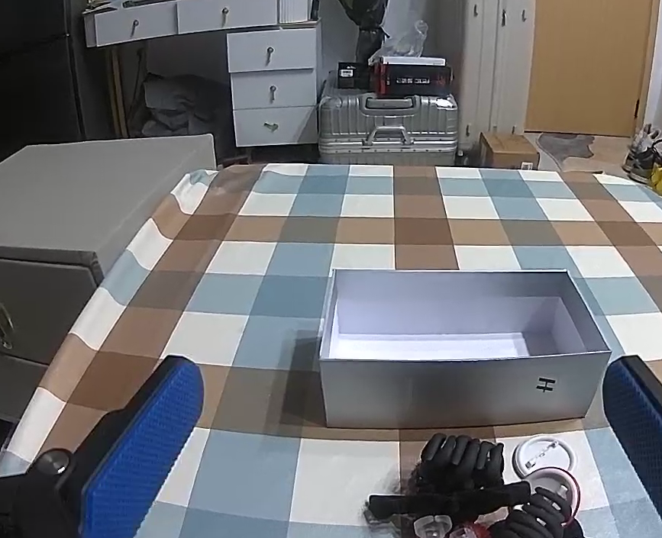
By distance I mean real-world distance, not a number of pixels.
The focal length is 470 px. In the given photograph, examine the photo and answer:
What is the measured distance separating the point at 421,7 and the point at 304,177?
5.517ft

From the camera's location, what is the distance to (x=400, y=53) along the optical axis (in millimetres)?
1680

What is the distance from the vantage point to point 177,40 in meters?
1.942

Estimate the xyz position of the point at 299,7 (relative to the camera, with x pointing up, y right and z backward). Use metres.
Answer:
(0.966, -0.146, -1.562)

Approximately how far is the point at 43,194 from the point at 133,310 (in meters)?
0.275

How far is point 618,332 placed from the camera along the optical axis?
35.3 centimetres

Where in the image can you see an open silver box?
[457, 355]

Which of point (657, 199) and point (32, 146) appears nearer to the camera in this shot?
point (657, 199)

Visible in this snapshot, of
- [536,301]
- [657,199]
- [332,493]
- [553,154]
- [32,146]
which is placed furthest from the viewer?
[553,154]

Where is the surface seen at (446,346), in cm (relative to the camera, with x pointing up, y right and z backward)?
(-6.2, 8.9, -36.0)

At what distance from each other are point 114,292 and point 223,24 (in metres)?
1.449

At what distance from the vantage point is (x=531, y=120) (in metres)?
2.183

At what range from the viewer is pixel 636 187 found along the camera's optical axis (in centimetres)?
60.2

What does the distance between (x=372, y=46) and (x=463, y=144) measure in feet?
1.950

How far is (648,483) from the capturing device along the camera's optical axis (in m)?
0.073

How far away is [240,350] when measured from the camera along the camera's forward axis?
14.69 inches

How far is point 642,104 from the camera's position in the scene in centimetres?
203.4

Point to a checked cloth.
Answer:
[479, 211]

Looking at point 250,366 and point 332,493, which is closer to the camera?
point 332,493
